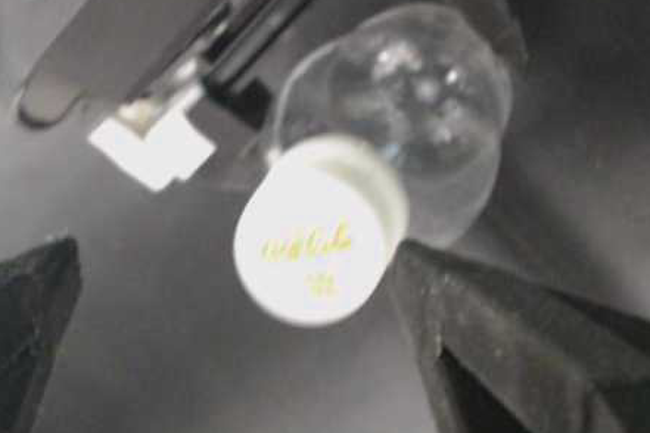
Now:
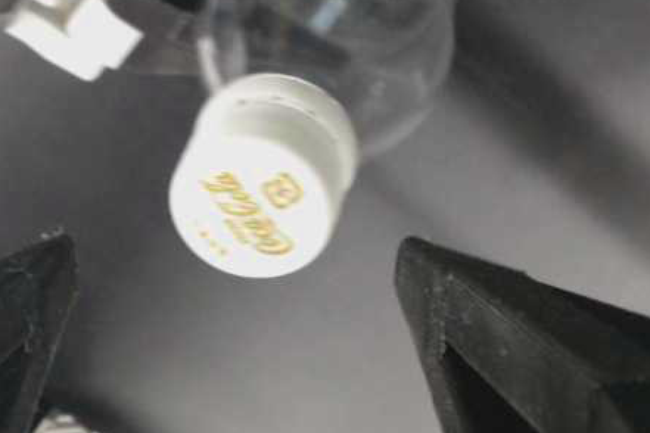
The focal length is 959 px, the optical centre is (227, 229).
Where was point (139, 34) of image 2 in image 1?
[212, 148]
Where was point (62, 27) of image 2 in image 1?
[142, 136]
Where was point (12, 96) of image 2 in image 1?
[86, 205]
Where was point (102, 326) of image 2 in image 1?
out of view
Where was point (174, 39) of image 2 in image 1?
[243, 156]
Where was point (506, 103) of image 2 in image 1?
[543, 271]
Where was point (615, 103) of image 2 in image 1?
[647, 284]
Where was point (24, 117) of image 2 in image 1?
[94, 225]
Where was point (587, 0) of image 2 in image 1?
[626, 183]
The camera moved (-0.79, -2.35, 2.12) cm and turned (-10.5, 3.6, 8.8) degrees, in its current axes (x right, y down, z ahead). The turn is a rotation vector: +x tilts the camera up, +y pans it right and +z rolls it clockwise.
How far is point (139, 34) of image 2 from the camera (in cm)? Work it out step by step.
Same point in image 1: (212, 148)
Lens distortion: small
With the camera's turn undone = (212, 148) rotated by (10.5, -3.6, -8.8) degrees = (124, -26)
Disparity in y = -26 - 34 = -60 px
Pixels from centre = -26 - 229 = -255 px
Depth = (focal length * move down - pixels from centre * move ahead) / disparity = (959 * (-2.35) - (-255) * 2.12) / (-60) = (-2253.65 - (-540.6)) / (-60) = -1713.05 / (-60) = 28.6 cm
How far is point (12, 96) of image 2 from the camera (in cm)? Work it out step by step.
Same point in image 1: (86, 205)
Lens distortion: small
With the camera's turn undone = (86, 205) rotated by (10.5, -3.6, -8.8) degrees = (5, 53)
Disparity in y = 53 - 96 = -43 px
Pixels from centre = 53 - 229 = -176 px
Depth = (focal length * move down - pixels from centre * move ahead) / disparity = (959 * (-2.35) - (-176) * 2.12) / (-43) = (-2253.65 - (-373.12)) / (-43) = -1880.53 / (-43) = 43.7 cm
